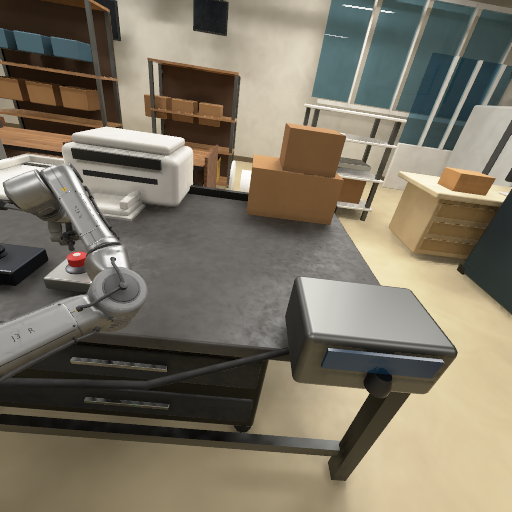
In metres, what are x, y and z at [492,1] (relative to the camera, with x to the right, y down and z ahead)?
(4.577, -4.925, 5.136)

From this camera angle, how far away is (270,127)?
6316mm

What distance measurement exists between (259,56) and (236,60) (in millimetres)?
494

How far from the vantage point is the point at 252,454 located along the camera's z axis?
1277 mm

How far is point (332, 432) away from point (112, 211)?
161.9 cm

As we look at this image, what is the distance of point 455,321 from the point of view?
235.9 cm

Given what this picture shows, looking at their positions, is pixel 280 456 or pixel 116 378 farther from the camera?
pixel 280 456

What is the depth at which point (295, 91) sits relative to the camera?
5935 mm

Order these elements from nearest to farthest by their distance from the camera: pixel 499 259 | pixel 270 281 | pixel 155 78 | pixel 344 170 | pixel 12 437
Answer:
pixel 270 281 → pixel 12 437 → pixel 499 259 → pixel 344 170 → pixel 155 78

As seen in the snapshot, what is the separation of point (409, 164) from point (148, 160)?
6402 millimetres

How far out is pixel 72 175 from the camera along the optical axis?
0.605 meters

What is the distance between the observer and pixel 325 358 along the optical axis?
60.0 centimetres

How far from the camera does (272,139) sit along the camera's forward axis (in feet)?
21.168

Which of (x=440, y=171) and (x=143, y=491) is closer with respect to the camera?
(x=143, y=491)

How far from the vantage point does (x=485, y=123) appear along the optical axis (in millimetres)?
5096

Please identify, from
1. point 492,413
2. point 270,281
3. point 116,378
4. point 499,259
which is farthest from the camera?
point 499,259

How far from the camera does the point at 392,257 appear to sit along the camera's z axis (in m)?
3.264

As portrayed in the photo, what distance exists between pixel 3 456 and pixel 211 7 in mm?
6599

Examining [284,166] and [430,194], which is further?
[430,194]

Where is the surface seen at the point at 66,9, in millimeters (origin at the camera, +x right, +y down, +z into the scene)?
(-2660, -3460, 3726)

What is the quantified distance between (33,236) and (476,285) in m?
3.874

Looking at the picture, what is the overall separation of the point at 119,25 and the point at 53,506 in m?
6.978

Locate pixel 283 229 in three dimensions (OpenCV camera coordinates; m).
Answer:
(0.154, -0.149, 1.488)
